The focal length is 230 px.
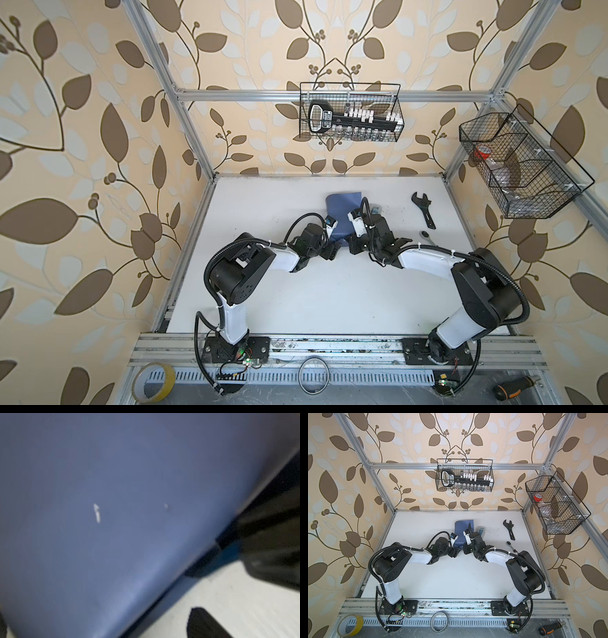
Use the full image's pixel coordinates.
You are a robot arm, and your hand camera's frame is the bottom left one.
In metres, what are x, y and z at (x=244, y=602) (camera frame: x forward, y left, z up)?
(0.161, -0.053, -0.041)

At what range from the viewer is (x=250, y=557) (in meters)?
0.085

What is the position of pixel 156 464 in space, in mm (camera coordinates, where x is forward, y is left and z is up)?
(82, -2, 20)

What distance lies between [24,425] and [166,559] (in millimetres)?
65

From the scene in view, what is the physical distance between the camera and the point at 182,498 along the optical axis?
8.0 cm

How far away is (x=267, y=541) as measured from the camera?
0.263 ft

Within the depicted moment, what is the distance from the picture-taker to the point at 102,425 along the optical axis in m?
0.081

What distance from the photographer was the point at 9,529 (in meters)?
0.062

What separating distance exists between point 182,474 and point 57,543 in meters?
0.047

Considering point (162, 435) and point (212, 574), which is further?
point (212, 574)

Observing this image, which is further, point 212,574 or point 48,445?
point 212,574

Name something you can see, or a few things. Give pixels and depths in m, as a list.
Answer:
- paper (72, 443): 0.076 m

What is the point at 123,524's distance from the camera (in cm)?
7.2

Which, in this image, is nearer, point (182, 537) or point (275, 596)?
point (182, 537)

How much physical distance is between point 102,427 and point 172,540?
0.045 m

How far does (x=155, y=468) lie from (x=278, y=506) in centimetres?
3.7

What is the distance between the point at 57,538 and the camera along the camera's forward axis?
0.212 feet

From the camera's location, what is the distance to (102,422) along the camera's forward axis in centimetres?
8.1
